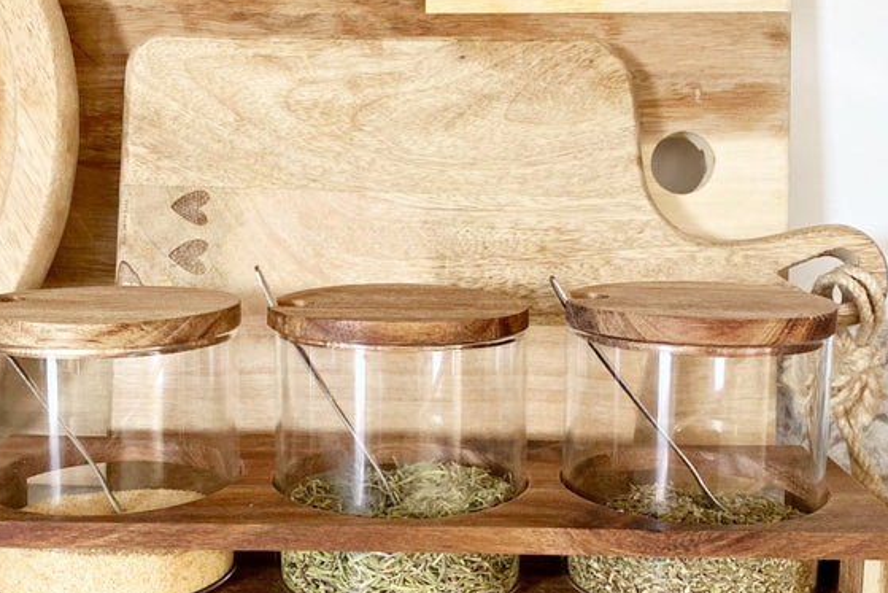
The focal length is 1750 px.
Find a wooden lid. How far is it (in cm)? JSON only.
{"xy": [706, 313], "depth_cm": 53.2}
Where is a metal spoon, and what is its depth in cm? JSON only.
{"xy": [48, 406], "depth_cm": 57.4}
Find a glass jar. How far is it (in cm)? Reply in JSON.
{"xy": [698, 436], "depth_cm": 56.3}
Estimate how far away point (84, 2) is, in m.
0.689
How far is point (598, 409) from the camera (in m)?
0.581
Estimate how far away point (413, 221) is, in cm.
65.9
